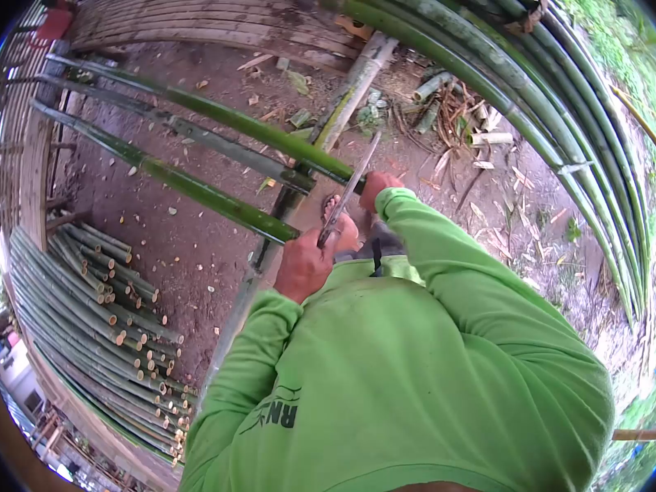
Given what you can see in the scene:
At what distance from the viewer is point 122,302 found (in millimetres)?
1135

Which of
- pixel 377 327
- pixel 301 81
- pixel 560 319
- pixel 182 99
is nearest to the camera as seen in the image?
pixel 560 319

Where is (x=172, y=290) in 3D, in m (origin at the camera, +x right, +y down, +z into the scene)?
(-0.965, 0.274, 1.331)

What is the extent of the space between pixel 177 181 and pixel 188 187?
0.044m

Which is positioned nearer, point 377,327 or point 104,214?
point 377,327

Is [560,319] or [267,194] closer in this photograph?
[560,319]

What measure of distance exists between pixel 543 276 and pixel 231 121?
6.423 feet

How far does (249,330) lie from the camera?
13.17 inches

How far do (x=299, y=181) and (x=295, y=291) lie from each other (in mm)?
285

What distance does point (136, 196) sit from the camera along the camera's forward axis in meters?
1.209

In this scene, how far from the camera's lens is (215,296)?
133.8 cm

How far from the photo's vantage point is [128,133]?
110.2cm

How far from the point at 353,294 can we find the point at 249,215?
34.0 cm

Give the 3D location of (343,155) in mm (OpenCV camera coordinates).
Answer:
(74, -426, 1136)

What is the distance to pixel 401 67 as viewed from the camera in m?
0.504

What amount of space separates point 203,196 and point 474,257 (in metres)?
0.574

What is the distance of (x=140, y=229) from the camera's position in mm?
1254

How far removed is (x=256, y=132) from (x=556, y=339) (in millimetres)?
598

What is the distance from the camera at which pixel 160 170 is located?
0.543m

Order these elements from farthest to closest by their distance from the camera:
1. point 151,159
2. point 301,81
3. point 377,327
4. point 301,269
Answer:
1. point 301,81
2. point 151,159
3. point 301,269
4. point 377,327

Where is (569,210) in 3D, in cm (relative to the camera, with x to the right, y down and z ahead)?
(171.4, -25.2, 115.2)

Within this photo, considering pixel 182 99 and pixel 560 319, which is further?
pixel 182 99

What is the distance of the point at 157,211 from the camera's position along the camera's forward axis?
1.240 meters
